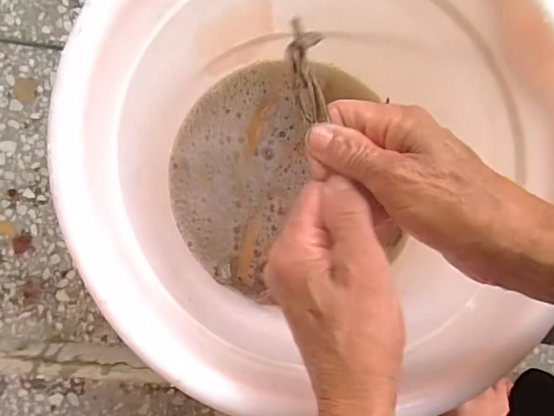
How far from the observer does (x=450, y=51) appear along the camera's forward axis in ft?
1.236

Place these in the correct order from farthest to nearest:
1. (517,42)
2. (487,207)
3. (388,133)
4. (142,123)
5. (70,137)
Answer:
(142,123)
(517,42)
(70,137)
(388,133)
(487,207)

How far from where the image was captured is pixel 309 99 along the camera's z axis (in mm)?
260

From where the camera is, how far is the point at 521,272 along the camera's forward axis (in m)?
0.217

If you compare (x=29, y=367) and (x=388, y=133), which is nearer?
(x=388, y=133)

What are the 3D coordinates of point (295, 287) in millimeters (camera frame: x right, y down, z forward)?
(9, 40, 234)

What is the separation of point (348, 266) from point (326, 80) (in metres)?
0.336

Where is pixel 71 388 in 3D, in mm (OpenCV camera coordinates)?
(-195, 170, 440)

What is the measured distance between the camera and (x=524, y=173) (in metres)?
0.351

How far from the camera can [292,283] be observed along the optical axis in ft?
0.772

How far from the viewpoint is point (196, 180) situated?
19.41 inches

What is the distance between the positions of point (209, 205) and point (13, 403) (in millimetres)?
261

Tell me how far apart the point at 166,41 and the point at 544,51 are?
26.4cm

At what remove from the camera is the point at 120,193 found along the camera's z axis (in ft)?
1.065

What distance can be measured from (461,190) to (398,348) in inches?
3.17

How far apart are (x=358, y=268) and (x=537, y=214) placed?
3.31 inches

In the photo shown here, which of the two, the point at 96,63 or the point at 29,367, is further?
the point at 29,367

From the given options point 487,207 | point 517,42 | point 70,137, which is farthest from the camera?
point 517,42

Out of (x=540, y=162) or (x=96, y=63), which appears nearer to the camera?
(x=96, y=63)

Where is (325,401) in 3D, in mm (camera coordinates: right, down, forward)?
(23, 93, 225)

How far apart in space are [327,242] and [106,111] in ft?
0.565

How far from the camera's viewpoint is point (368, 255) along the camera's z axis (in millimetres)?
225

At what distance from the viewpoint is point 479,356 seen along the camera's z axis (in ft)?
0.967
